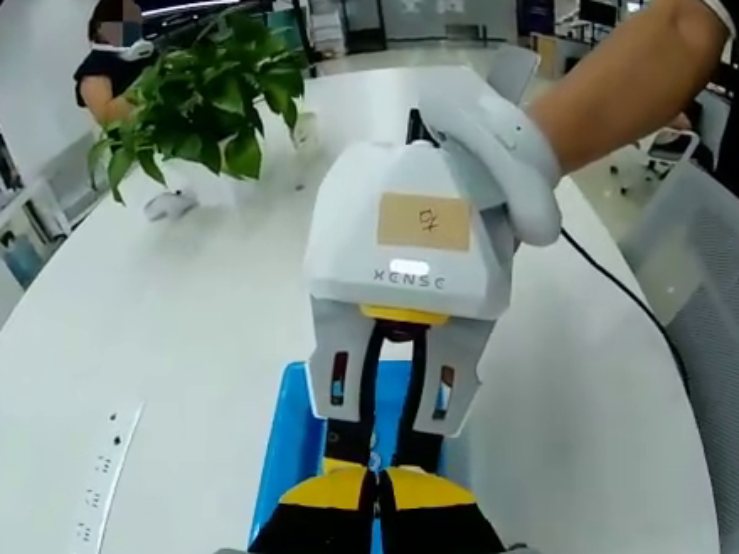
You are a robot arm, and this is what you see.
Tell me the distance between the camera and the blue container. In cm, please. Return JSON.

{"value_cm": 26.9}

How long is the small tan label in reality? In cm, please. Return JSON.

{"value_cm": 2.5}

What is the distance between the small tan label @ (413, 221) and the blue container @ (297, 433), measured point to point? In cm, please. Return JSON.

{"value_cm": 22.6}

